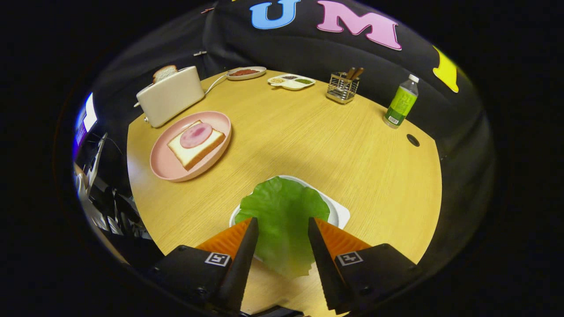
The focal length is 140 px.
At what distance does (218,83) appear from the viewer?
49.9cm

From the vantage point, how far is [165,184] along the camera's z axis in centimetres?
21.9

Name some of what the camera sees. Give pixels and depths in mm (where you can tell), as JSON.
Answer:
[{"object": "green bottle", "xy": [401, 105], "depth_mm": 279}, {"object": "white tray", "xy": [341, 215], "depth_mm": 193}, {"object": "cream toaster", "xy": [170, 96]}, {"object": "pink plate", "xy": [164, 166], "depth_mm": 226}, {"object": "green lettuce leaf", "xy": [282, 207]}]

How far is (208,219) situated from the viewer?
0.622 ft

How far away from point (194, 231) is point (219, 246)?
141 mm

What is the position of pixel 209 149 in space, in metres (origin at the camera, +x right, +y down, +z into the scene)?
(-0.146, -0.033, 0.245)

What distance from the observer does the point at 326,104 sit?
1.276 feet

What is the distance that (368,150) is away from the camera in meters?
0.28

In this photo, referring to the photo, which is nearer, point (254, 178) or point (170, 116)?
point (254, 178)

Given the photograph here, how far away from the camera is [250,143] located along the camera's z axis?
287mm

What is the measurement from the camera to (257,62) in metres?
0.63

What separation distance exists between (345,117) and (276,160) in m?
0.24

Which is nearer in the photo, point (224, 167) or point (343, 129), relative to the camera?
point (224, 167)

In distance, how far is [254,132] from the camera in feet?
1.01

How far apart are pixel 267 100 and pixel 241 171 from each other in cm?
27.7

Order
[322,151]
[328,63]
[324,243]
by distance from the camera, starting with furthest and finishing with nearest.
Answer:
[328,63]
[322,151]
[324,243]

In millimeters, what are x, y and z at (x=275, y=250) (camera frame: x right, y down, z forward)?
(-12, 112, 136)

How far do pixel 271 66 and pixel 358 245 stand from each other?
0.89 meters
